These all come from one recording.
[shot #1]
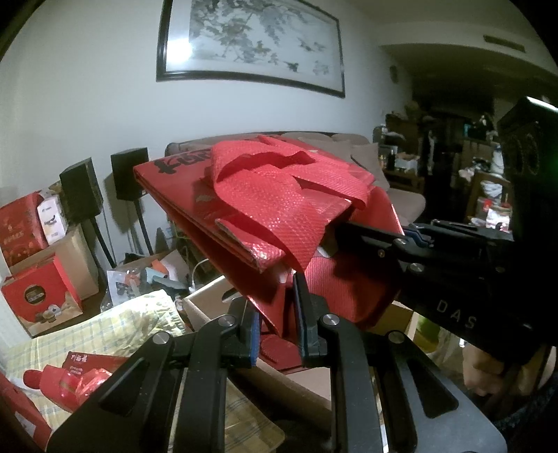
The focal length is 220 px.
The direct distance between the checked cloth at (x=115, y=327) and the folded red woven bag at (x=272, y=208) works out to 46.0 cm.
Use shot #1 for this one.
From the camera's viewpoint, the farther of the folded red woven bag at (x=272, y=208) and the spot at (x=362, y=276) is the spot at (x=362, y=276).
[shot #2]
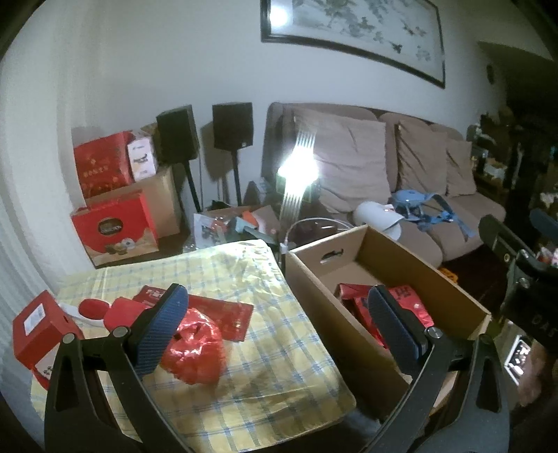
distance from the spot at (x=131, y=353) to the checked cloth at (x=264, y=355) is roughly 25.9 cm
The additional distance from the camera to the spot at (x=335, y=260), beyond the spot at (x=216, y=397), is 30.3 cm.
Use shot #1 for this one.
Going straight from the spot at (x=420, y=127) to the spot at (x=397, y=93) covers 65.6 cm.
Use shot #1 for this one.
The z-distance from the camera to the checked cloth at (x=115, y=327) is 31.1 cm.
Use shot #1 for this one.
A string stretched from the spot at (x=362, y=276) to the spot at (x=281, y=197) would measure 7.9 cm.
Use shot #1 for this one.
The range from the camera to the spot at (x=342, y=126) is 188.1 cm.
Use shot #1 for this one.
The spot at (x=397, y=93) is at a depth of 254.5 cm.
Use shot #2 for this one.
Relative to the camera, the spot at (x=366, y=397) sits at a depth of 24.8 cm.
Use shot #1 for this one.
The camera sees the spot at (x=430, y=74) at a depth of 243.9 cm.
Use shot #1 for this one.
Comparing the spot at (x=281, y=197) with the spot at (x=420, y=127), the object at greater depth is the spot at (x=420, y=127).
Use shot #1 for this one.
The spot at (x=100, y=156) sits 78.2 cm from the camera.
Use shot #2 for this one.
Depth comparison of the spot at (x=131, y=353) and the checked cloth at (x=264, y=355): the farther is the checked cloth at (x=264, y=355).
